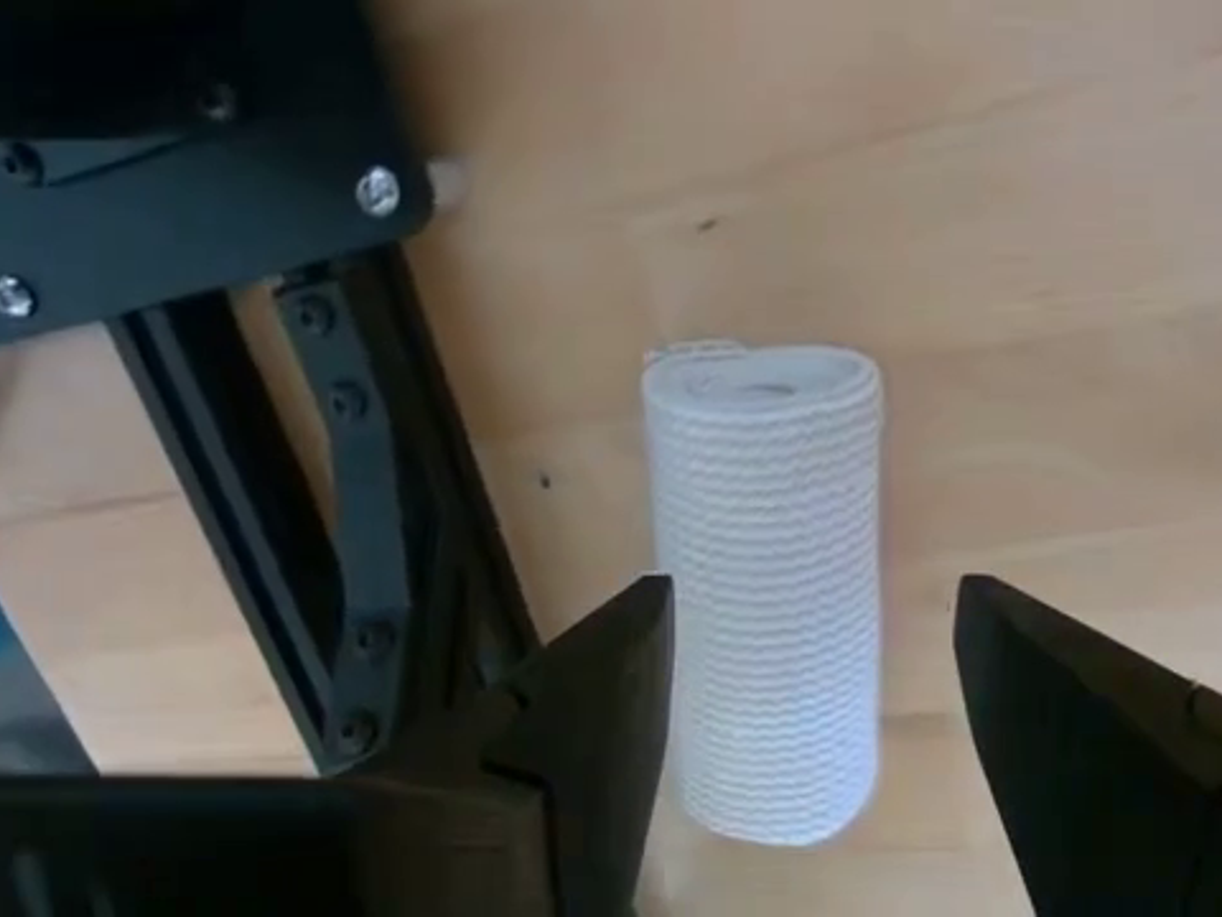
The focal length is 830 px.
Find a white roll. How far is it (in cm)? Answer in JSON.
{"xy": [765, 419], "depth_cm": 15.2}
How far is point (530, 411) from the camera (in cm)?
20.4
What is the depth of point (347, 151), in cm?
16.5
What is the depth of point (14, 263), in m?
0.19
